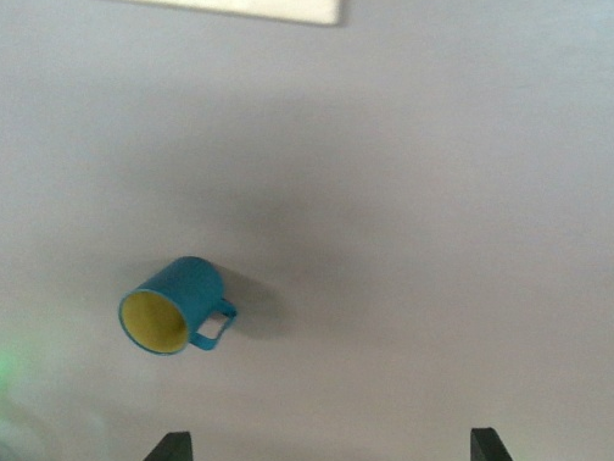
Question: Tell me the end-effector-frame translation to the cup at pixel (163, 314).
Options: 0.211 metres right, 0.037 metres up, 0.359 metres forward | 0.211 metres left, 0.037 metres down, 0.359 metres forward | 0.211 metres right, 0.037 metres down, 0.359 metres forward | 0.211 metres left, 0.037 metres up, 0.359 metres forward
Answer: 0.211 metres left, 0.037 metres down, 0.359 metres forward

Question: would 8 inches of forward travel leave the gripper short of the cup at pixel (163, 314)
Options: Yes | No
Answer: Yes

